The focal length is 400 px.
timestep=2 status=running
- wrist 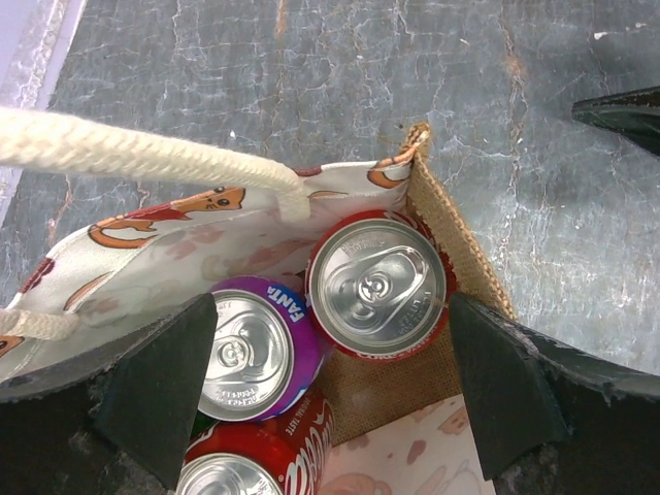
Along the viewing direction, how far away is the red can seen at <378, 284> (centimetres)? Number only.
16.0
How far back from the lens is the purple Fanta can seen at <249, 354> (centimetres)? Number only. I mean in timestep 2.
16.7
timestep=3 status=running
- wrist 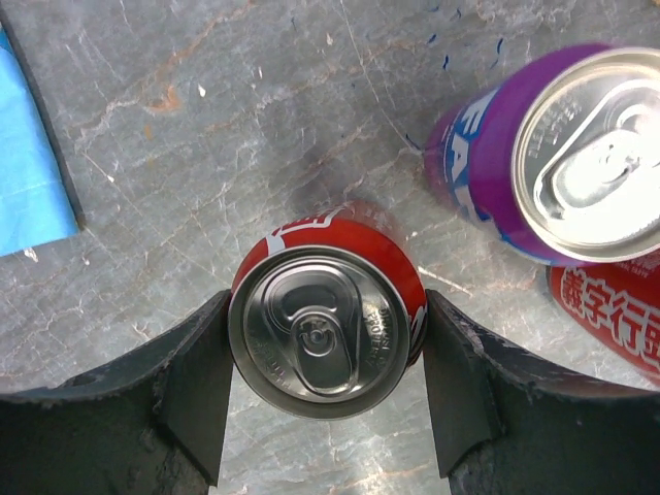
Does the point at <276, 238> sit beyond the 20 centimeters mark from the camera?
no
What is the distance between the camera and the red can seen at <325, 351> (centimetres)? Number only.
11.6
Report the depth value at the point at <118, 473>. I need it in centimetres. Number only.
6.5
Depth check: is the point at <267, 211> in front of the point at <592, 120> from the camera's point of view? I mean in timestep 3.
no
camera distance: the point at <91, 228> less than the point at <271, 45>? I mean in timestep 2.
yes
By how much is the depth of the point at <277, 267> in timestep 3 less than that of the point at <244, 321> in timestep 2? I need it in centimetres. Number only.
5.6
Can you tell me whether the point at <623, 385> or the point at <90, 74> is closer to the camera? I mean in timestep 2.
point at <623, 385>
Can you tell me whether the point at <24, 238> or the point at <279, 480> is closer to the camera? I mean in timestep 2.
point at <279, 480>
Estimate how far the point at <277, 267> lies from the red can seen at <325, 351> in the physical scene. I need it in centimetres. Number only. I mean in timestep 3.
2.8
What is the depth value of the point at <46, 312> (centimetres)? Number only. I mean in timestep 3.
24.7
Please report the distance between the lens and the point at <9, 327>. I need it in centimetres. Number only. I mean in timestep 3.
25.1
